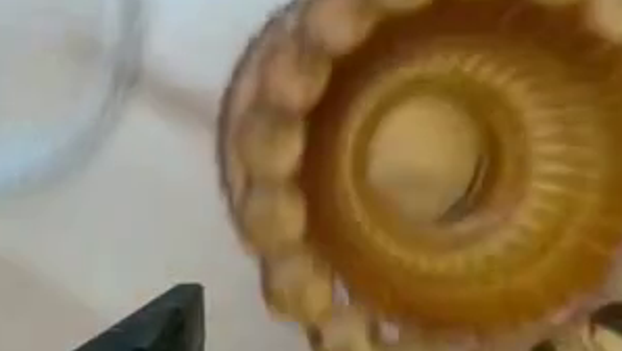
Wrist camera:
**Question:** how far is the surface at [103, 95] from the surface at [84, 7] in real life
**Answer:** Estimated: 0.018 meters.

**Question:** What depth does the camera see the surface at [168, 72] at?
**Answer:** The camera is 0.141 meters from the surface at [168, 72].

**Question:** How far is the surface at [109, 88] from me, looking through this camera?
**Answer:** The depth is 0.142 meters.

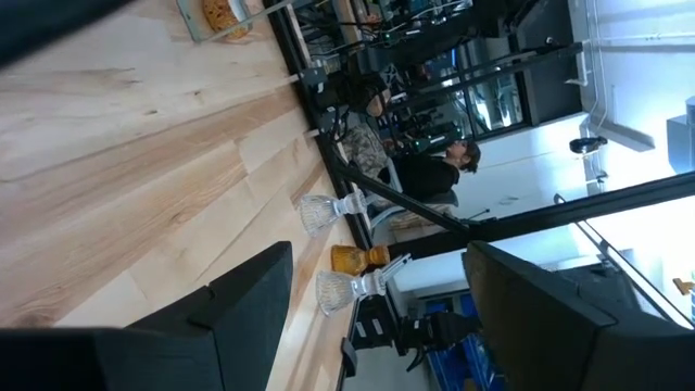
**Question:** how far is the surface at [437, 327] from the surface at [137, 286] in real life
**Answer:** Estimated: 0.785 meters.

**Question:** What depth does the camera see the surface at [546, 129] at?
**Answer:** The camera is 4.300 meters from the surface at [546, 129].

**Question:** How far is the surface at [672, 303] from me, looking through this camera?
**Answer:** The depth is 2.673 meters.

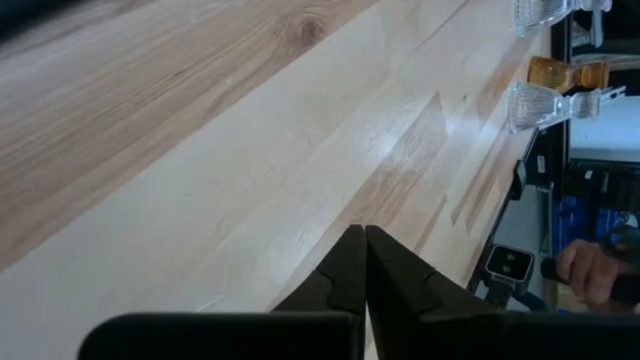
**Question:** how far is the surface at [333, 174] from the surface at [32, 112] in real life
**Answer:** Estimated: 0.136 meters.

**Question:** What depth does the camera see the surface at [333, 174] at?
**Answer:** The camera is 0.203 meters from the surface at [333, 174].

**Question:** How far is the surface at [238, 166] from me, looking through this camera?
**Answer:** The depth is 0.156 meters.

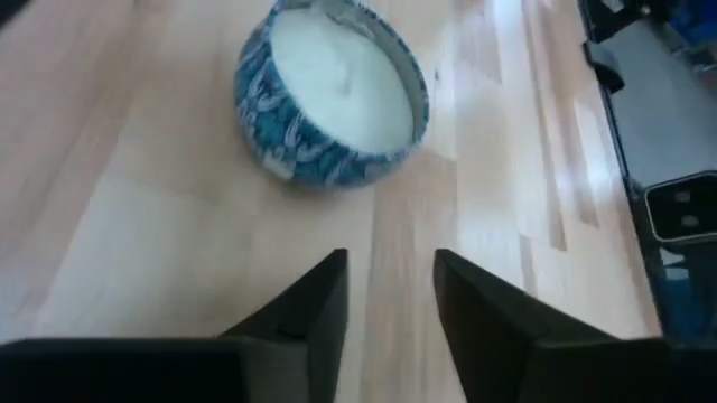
**Question:** how far is the surface at [449, 95] from the surface at [389, 199] in real life
**Answer:** Estimated: 0.093 meters.

**Question:** What depth does the camera see the surface at [61, 31] at?
**Answer:** The camera is 0.106 meters from the surface at [61, 31].

**Question:** How far is the surface at [449, 95] from me, looking through this camera?
**Answer:** The depth is 0.214 meters.

